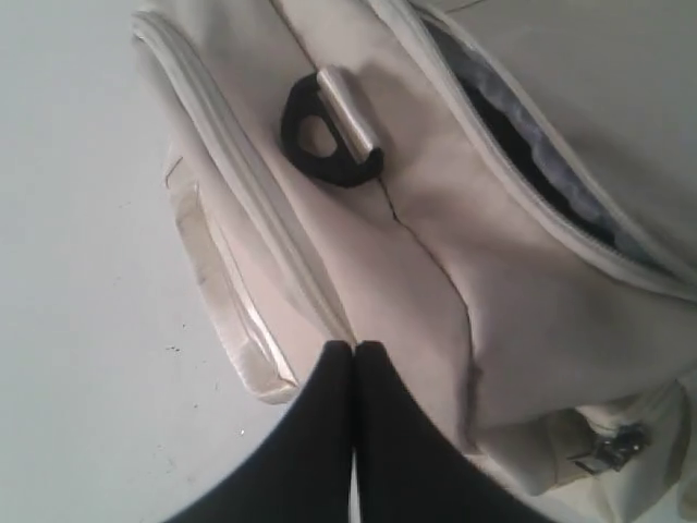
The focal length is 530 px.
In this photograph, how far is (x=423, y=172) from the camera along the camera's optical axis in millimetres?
169

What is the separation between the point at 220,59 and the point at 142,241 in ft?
0.765

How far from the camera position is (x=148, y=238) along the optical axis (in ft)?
1.268

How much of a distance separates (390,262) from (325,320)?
0.024 meters

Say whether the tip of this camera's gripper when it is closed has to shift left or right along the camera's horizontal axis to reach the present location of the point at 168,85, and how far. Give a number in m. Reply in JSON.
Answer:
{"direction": "left", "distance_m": 0.062}

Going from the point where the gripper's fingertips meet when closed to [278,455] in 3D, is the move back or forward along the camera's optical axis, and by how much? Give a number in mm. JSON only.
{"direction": "back", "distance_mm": 46}

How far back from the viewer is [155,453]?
33.2 cm

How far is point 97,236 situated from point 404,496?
1.242 ft

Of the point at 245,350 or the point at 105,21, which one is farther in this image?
the point at 105,21

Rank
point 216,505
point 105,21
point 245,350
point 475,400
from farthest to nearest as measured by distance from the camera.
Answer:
1. point 105,21
2. point 245,350
3. point 475,400
4. point 216,505

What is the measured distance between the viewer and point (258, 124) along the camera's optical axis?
17.6 centimetres

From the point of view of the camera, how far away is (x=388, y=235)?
0.519ft

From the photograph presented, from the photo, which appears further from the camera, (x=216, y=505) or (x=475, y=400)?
(x=475, y=400)

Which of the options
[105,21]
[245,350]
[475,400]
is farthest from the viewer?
[105,21]

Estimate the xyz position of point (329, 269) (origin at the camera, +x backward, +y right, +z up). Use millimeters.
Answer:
(-149, -5, -9)

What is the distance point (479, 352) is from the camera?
132 millimetres

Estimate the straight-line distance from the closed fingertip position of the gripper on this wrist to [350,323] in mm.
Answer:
25

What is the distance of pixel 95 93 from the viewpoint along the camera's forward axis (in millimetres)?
438

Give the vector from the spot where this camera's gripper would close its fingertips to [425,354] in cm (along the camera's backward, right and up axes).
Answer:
(-1.3, 1.8, 0.3)

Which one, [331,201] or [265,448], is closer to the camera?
[265,448]

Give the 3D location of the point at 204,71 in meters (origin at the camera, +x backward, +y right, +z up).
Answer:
(-0.183, -0.048, 0.057)

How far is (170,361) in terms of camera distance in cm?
35.2

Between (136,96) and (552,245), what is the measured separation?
37.9 centimetres

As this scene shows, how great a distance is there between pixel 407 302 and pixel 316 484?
0.076 metres

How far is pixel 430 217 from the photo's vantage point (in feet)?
0.531

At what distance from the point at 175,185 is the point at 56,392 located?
15.6 centimetres

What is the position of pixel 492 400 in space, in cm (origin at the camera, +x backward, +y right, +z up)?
(-13.3, 3.6, -4.0)
